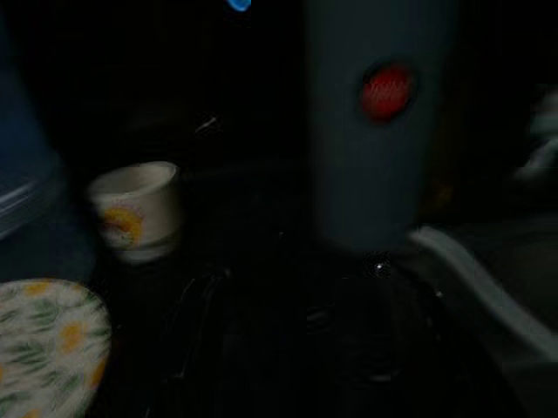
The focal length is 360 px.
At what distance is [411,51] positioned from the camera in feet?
0.85

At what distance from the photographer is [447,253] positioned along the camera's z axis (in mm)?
369

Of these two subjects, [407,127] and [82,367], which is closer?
[82,367]

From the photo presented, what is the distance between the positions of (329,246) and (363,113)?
6.03 inches

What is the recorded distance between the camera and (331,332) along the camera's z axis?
0.27m

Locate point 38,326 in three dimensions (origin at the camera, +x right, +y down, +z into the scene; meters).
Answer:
(-0.159, 0.076, 0.228)

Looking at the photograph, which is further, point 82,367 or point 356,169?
point 356,169

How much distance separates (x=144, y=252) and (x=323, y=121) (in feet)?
0.75

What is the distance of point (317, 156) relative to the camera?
0.35 metres

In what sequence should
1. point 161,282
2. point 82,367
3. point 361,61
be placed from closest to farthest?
point 82,367 < point 361,61 < point 161,282

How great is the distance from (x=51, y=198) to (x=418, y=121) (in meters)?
0.30

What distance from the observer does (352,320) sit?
0.28m

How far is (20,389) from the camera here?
0.19 m

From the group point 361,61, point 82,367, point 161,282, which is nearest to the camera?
point 82,367

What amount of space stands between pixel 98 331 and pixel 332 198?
0.765 feet

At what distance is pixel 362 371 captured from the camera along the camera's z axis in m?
0.24

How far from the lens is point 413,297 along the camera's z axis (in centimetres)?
8.6

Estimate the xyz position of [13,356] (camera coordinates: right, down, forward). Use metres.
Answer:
(-0.162, 0.089, 0.211)

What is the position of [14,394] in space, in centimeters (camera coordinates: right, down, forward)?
(-14.6, 10.0, 19.2)

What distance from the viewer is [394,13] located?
249mm

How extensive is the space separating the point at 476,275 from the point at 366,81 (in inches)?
9.05

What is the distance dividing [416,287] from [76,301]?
236 millimetres

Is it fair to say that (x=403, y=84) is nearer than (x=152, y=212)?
Yes
